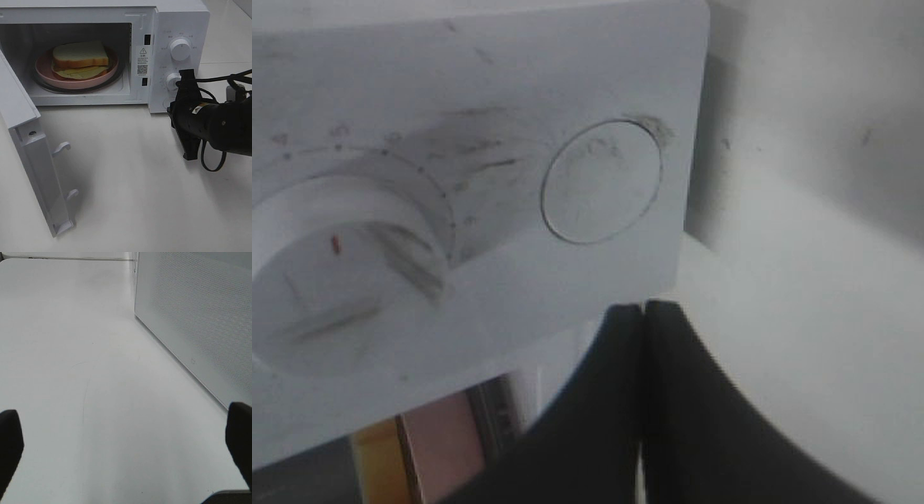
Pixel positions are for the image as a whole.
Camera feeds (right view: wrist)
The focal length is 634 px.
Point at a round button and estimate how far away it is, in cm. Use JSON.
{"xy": [602, 180], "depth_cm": 15.8}
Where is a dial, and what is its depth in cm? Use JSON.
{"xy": [327, 273], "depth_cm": 11.2}
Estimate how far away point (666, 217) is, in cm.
17.8
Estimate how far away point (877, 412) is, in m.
0.16
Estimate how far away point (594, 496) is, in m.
0.06
